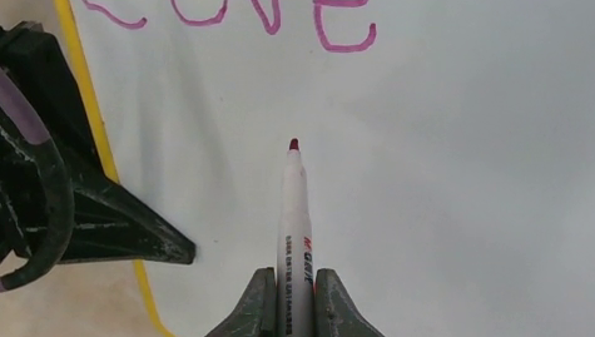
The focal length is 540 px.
Please determine how far apart the surface at column 167, row 269 and the surface at column 426, row 89 are.
Options: 367 millimetres | 176 millimetres
-> 176 millimetres
Which object has the greater depth, the surface at column 167, row 269 or the surface at column 33, row 323?
Options: the surface at column 167, row 269 | the surface at column 33, row 323
-> the surface at column 33, row 323
Give the 3D distance separating the surface at column 403, row 261 and the surface at column 33, row 323.
Options: 269 millimetres | 171 millimetres
-> 269 millimetres
